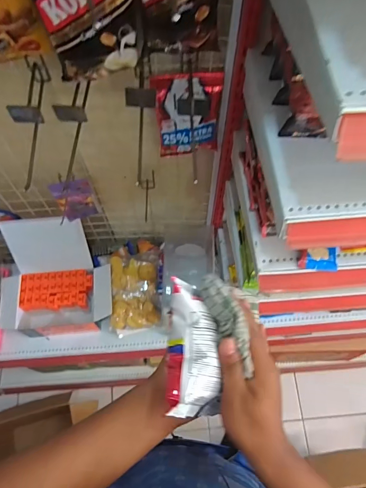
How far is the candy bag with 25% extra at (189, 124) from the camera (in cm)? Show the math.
Edges: (187, 73), (187, 154)
Real size ≈ 16.6 cm
Size in the image = 154 − 73 = 81 px
Focal length ≈ 360 px
Depth = focal length × real size ÷ size in the image = 360 × 16.6 ÷ 81 = 73.8 cm
